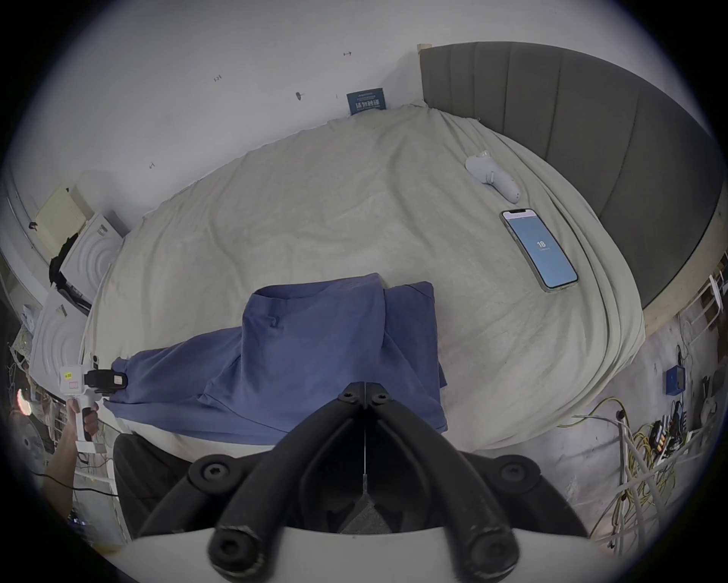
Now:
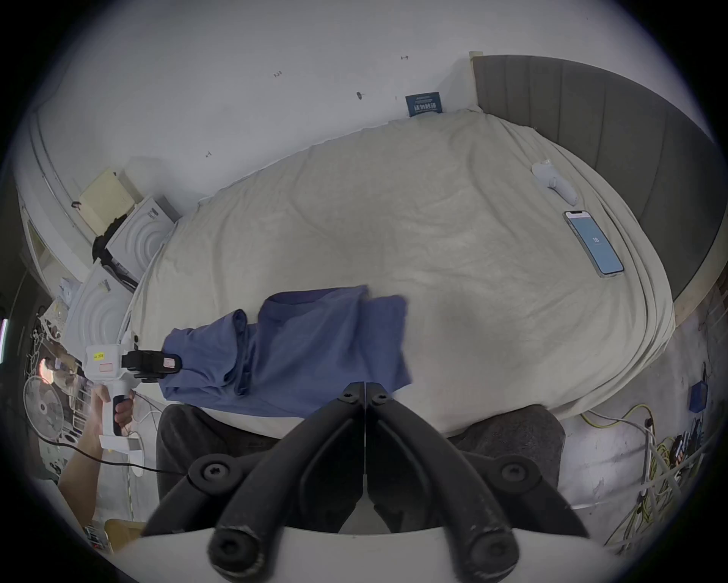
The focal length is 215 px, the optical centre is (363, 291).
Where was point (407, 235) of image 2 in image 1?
[305, 256]
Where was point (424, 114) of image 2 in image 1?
[365, 112]
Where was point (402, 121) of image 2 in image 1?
[341, 120]
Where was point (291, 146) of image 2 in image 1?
[230, 153]
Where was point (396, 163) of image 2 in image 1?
[316, 168]
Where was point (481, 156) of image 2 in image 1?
[409, 153]
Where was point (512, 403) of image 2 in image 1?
hidden
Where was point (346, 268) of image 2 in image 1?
[243, 298]
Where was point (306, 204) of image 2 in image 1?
[222, 222]
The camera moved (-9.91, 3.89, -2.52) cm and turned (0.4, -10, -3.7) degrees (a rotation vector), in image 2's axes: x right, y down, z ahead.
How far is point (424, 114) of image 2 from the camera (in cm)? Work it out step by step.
In image 1: (365, 112)
Lens distortion: too large to triangulate
Depth ≈ 79.4 cm
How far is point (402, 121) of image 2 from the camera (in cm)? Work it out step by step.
In image 1: (341, 120)
Lens distortion: too large to triangulate
Depth ≈ 77.6 cm
